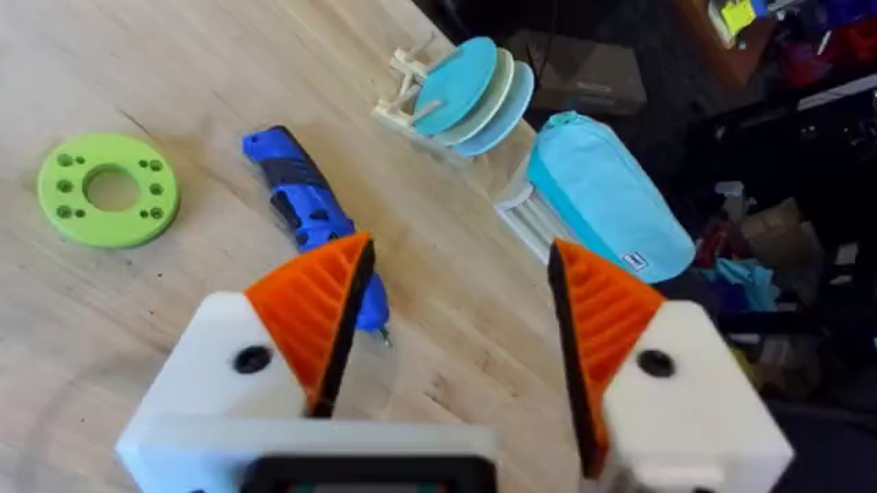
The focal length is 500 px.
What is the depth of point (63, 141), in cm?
38.2
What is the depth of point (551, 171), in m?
0.55
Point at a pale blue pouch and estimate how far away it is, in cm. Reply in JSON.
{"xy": [603, 192], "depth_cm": 53.7}
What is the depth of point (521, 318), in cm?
59.1
